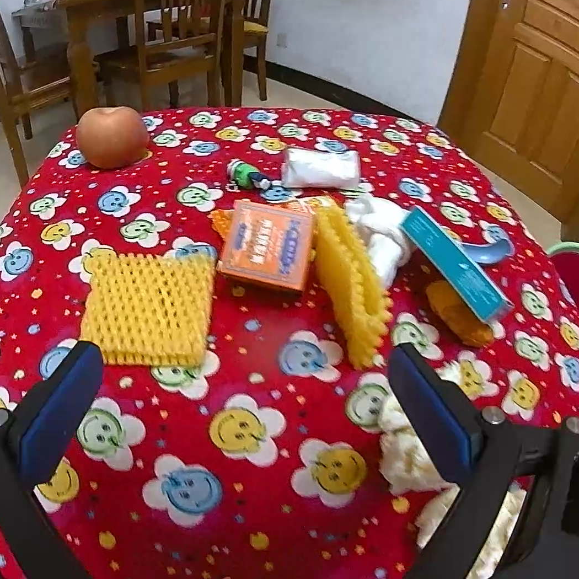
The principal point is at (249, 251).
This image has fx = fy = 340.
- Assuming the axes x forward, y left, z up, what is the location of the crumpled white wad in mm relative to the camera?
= (117, -70, -86)
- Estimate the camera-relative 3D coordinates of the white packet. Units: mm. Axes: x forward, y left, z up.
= (287, -65, 70)
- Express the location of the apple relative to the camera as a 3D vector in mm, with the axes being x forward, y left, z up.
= (298, 131, 107)
